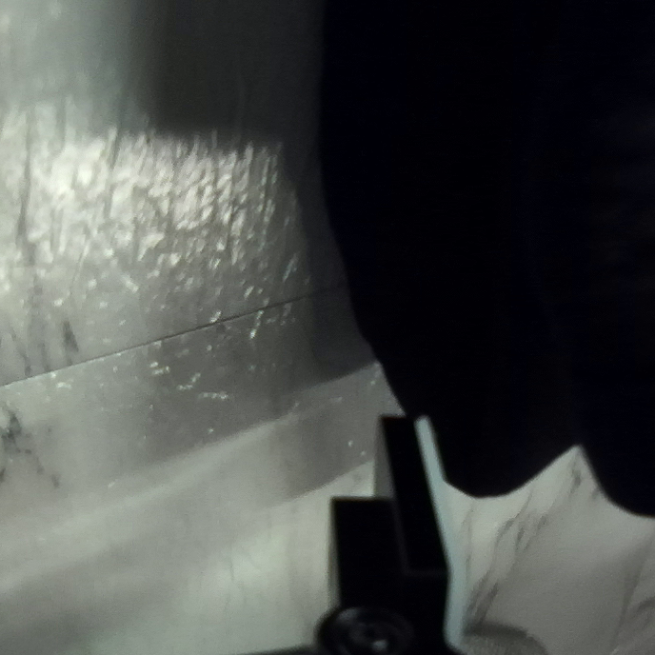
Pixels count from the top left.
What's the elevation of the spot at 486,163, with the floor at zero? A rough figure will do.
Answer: 44 millimetres
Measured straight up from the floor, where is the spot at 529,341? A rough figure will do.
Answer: 55 millimetres
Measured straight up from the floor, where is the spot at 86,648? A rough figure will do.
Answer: 0 millimetres
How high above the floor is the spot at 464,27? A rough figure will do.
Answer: 37 millimetres
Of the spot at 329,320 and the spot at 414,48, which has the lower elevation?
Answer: The spot at 329,320
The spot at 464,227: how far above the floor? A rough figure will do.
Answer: 41 millimetres
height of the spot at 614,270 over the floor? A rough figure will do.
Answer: 82 millimetres
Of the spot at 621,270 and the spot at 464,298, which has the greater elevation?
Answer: The spot at 621,270
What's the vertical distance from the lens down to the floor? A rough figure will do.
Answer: 157 millimetres
